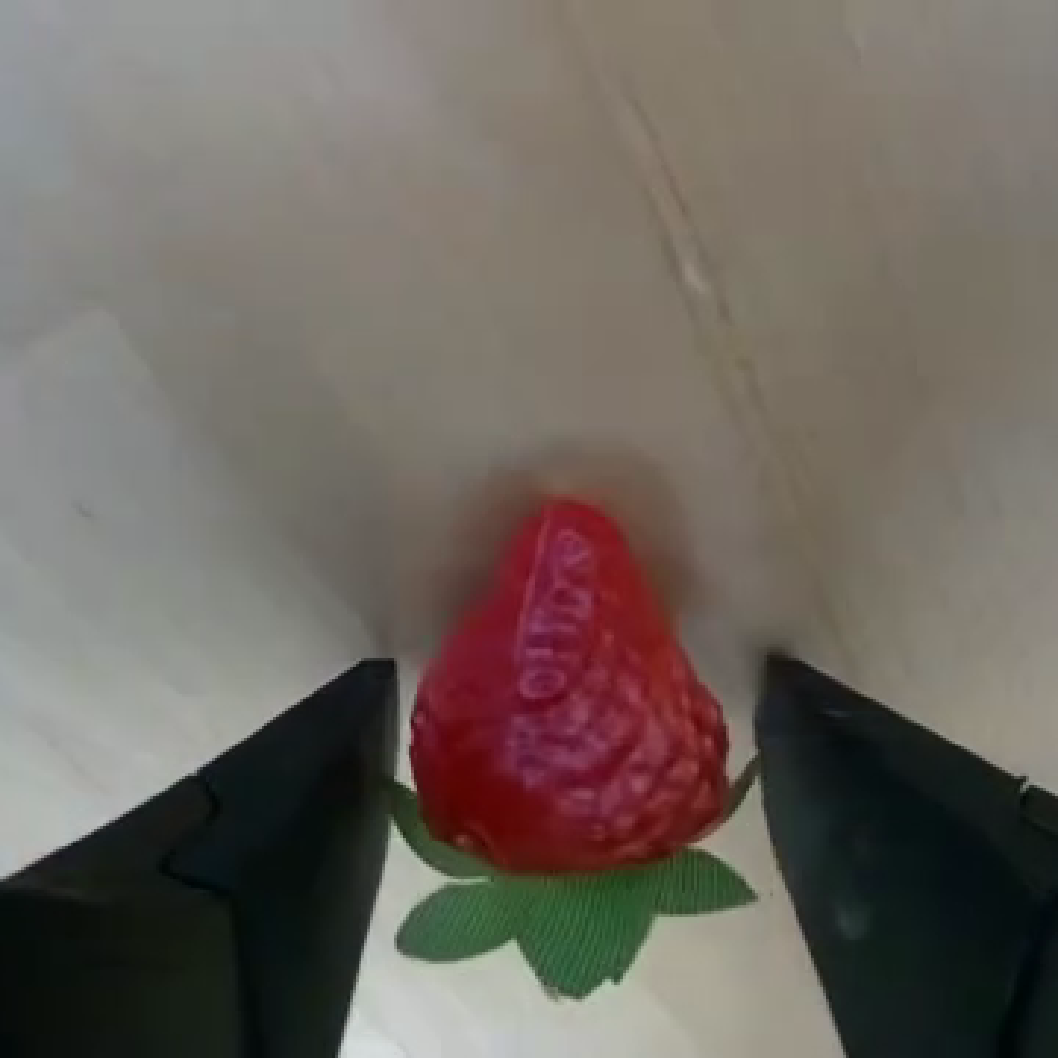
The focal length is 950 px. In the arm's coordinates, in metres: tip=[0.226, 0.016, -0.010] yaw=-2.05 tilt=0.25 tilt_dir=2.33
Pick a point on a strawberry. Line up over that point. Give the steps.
Strawberry: at (568, 736)
Where the gripper would land: (584, 704)
Gap right in the image ~ -0.002 m
Gap up in the image ~ 0.012 m, ignoring height (the point only appears below the landing spot because of the viewpoint)
Image right, in the arm's axes = (cos(yaw), sin(yaw)) = (cos(-2.05), sin(-2.05)) = (-0.461, -0.887)
Image up, in the arm's axes = (-sin(yaw), cos(yaw)) = (0.887, -0.461)
Move = gap right * image right + gap up * image up = -0.002 * (-0.461, -0.887) + 0.012 * (0.887, -0.461) = (0.012, -0.004) m
Target = tip + move = (0.226, 0.016) + (0.012, -0.004) = (0.238, 0.012) m
Distance to move = sqrt(0.012**2 + (-0.004)**2) = 0.013 m
Lined up already (within 0.02 m)? 0.013 < 0.02, so yes
